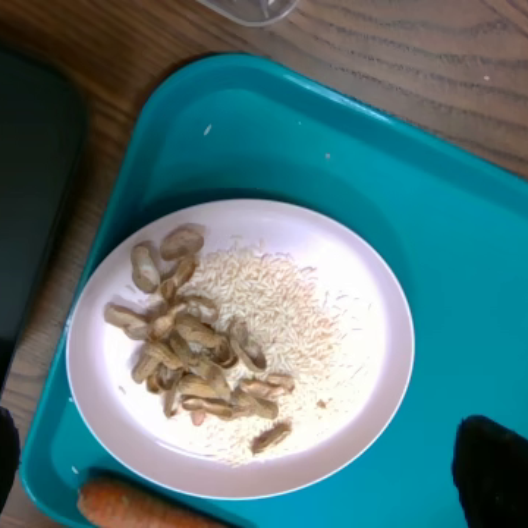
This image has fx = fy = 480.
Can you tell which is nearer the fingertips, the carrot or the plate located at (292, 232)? The plate
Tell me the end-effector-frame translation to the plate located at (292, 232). 29 mm to the right, 21 mm down, 159 mm forward
